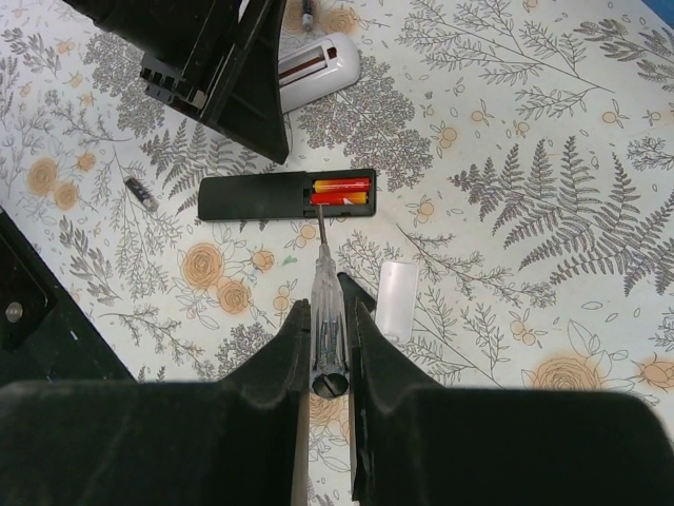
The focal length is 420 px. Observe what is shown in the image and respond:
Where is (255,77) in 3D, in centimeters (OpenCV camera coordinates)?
(-5.3, -11.6, 26.5)

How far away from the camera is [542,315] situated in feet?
0.916

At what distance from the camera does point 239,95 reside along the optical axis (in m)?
0.262

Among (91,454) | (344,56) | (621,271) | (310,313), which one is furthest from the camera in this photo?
(344,56)

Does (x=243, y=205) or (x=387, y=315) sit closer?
(x=387, y=315)

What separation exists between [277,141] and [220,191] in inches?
2.94

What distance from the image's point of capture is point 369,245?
318 mm

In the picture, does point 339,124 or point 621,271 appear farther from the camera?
point 339,124

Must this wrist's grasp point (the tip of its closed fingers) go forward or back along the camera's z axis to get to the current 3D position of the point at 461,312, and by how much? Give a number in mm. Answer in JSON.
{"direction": "forward", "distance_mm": 144}

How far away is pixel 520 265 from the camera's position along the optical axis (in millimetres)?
287

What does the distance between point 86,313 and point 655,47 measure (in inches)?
19.76

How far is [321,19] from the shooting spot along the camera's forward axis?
1.168 feet

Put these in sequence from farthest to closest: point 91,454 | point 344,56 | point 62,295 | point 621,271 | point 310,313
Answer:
point 62,295 > point 344,56 > point 621,271 > point 310,313 > point 91,454

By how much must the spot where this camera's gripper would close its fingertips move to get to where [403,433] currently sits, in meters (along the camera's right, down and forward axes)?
(0.009, 0.001, -0.103)

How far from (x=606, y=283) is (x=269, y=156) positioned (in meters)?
0.247

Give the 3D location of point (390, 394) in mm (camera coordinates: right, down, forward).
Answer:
(9, 23, 70)

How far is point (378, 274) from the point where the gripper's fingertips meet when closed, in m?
0.167

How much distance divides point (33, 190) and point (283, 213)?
287 mm

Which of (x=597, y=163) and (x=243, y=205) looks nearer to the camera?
(x=597, y=163)

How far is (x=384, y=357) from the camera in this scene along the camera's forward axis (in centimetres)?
9.3

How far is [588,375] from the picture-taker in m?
0.267

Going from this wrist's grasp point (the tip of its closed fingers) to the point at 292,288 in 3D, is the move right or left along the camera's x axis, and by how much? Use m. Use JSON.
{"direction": "left", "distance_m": 0.034}

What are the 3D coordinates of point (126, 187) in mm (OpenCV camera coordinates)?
(-199, -66, 388)

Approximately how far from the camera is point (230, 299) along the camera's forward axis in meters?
0.343

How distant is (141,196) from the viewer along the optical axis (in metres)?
0.370

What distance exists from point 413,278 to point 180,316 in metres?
0.199

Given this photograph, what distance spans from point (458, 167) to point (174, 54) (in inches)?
8.03
